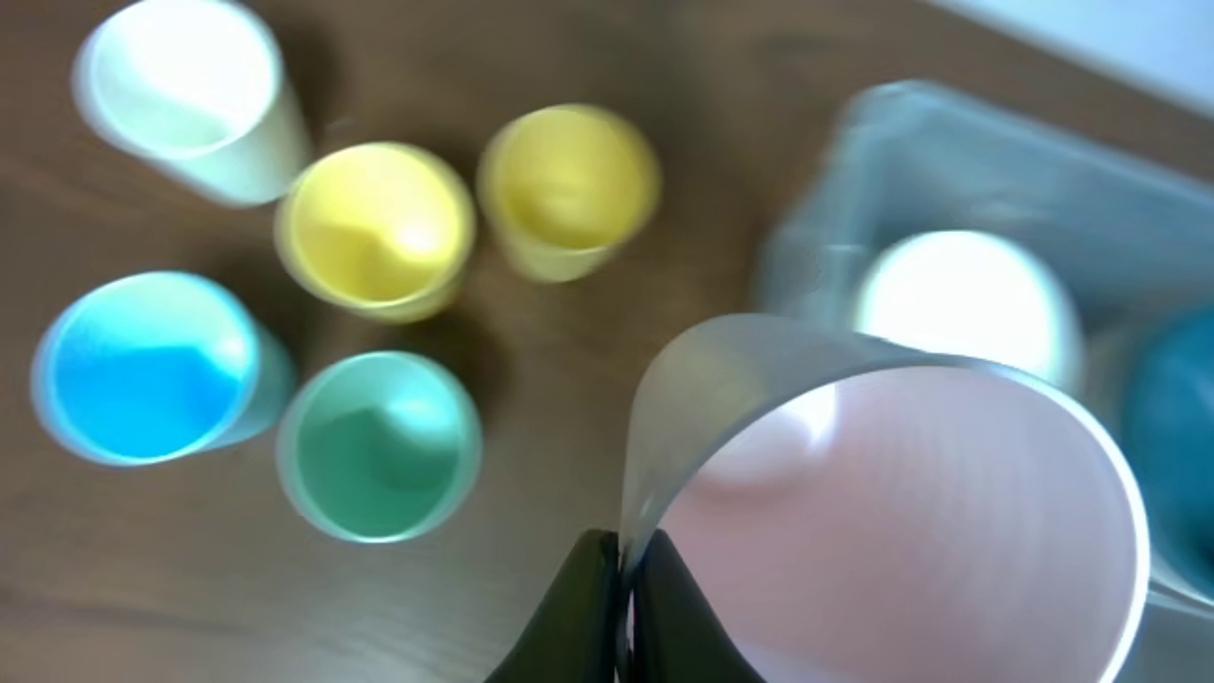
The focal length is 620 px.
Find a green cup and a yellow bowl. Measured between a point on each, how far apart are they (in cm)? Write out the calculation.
Green cup: pixel (382, 425), depth ≈ 33.4 cm
Yellow bowl: pixel (372, 230), depth ≈ 33.5 cm
Difference across the image ≈ 10.7 cm
Depth difference = 33.5 - 33.4 = 0.1 cm
Distance = sqrt(difference across the image^2 + depth difference^2) = sqrt(10.7^2 + 0.1^2) = 10.7 cm
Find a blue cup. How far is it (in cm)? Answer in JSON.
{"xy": [162, 369], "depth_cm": 30.0}
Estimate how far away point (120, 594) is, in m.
0.302
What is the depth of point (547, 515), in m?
0.344
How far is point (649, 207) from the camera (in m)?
0.390
